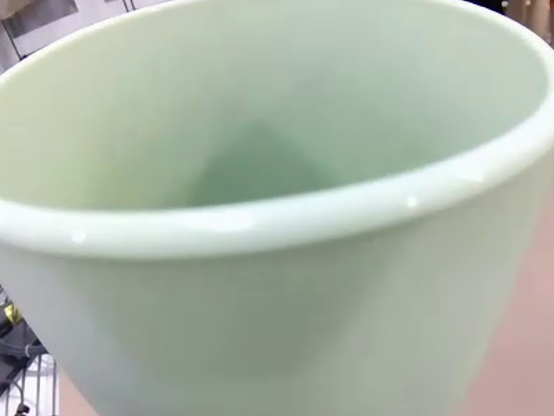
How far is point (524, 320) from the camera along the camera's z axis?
1.390 ft

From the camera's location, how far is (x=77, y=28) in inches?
139.92

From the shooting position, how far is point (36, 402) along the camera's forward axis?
2.051 ft

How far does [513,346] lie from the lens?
0.407 metres

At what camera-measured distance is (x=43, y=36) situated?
349.3cm

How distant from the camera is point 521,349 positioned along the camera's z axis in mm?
402

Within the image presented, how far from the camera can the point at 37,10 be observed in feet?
11.002
